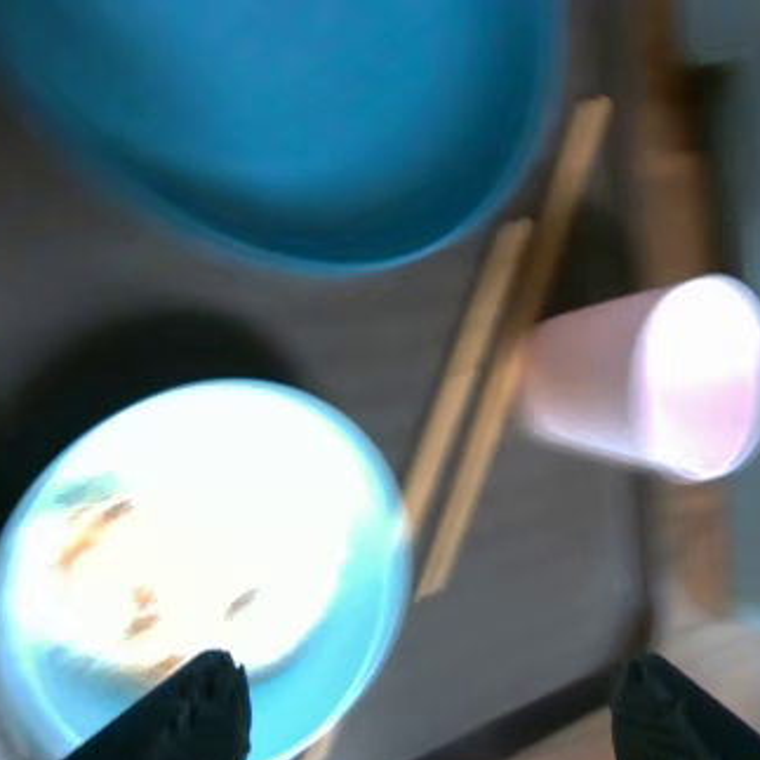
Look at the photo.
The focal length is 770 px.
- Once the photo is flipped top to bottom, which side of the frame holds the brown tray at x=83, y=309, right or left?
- left
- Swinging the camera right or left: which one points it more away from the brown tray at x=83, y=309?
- right
